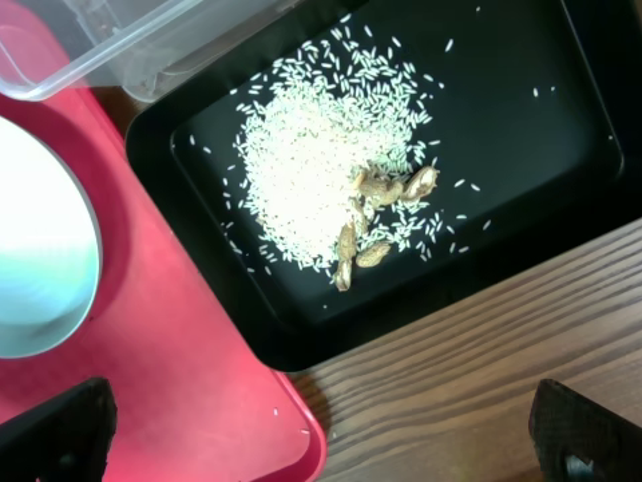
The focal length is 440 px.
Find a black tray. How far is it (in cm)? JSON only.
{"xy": [571, 154], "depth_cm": 26.4}
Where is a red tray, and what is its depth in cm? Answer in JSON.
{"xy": [217, 423], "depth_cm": 35.3}
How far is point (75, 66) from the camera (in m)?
0.178
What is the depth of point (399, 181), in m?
0.268
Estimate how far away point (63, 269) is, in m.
0.320
